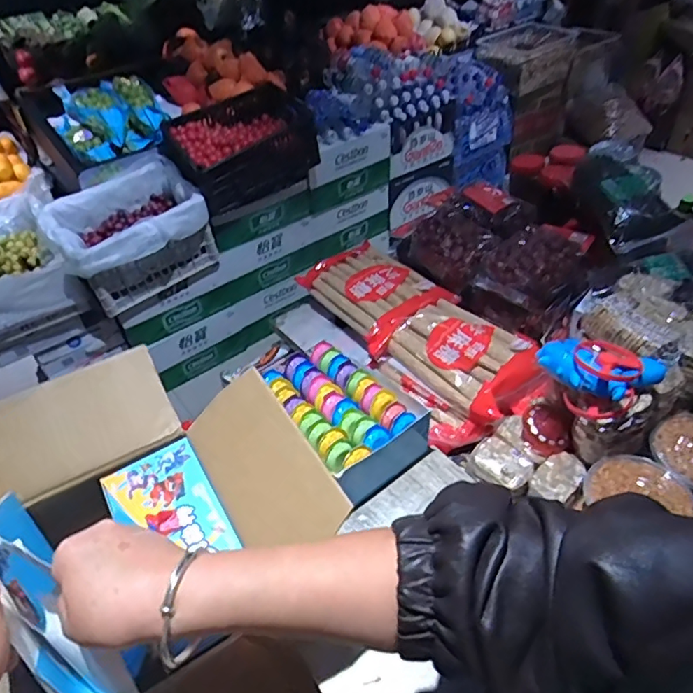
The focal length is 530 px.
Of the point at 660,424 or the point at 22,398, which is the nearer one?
the point at 22,398

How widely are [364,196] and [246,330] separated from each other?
74.0 centimetres

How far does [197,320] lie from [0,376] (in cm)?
123.4

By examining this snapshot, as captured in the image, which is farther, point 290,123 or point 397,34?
point 397,34

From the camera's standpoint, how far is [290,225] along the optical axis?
2.007 meters

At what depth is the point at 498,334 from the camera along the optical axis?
2.647ft

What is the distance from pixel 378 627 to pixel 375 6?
269.9cm

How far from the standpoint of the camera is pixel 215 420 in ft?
1.776

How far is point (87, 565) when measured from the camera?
13.21 inches

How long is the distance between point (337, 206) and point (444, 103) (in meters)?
0.720

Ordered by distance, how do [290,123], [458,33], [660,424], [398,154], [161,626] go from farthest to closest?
[458,33], [398,154], [290,123], [660,424], [161,626]

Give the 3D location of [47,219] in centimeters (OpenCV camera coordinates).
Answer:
(-90.7, -38.5, 161.7)

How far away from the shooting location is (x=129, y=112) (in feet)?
5.641

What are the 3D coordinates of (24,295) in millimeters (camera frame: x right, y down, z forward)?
(-942, -149, 1563)

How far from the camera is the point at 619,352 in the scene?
0.585 meters

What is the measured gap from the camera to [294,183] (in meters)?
1.907

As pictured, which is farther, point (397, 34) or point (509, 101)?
point (509, 101)

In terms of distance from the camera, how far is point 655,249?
2.938 ft

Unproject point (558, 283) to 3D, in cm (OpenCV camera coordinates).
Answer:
(34.8, -10.3, 87.8)

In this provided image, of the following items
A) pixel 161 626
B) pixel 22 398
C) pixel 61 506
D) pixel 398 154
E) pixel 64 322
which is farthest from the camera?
pixel 398 154

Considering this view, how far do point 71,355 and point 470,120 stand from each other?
78.36 inches

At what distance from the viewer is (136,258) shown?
157.5 centimetres

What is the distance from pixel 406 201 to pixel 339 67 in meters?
0.626
